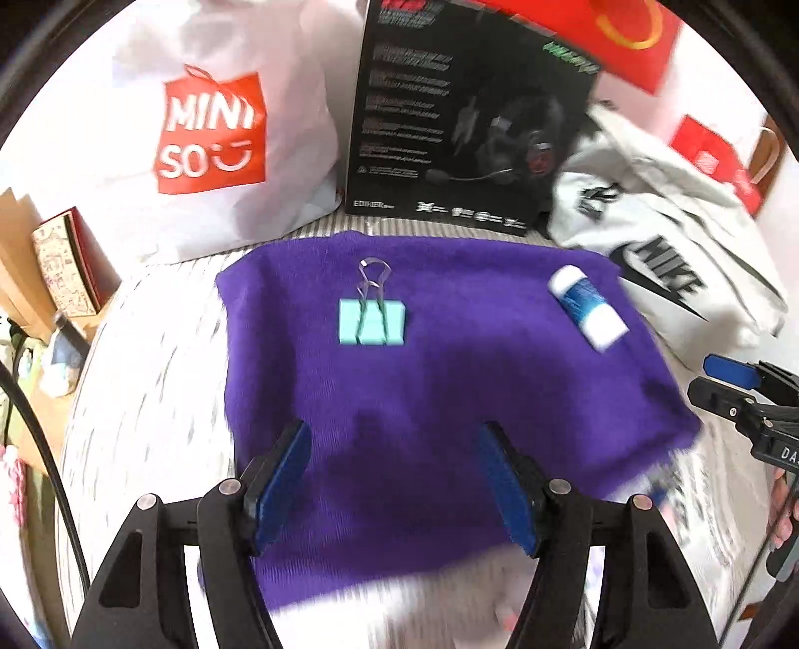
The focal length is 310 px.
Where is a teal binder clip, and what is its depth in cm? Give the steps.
Location: (367, 321)
Edges: (340, 300), (400, 301)
Apparent size = √((400 - 340)² + (301 - 300)²) = 60 px
Actual size ≈ 3.9 cm
Depth = focal length · actual size / apparent size = 310 · 3.9 / 60 = 20.1 cm
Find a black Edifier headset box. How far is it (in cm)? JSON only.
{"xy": [470, 113], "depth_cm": 20.1}
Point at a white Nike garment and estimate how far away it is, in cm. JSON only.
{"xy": [605, 201], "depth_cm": 24.7}
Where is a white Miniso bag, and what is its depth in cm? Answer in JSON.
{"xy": [214, 120], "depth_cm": 12.2}
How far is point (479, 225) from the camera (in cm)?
30.8
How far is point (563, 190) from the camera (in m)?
0.27
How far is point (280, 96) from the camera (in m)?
0.13
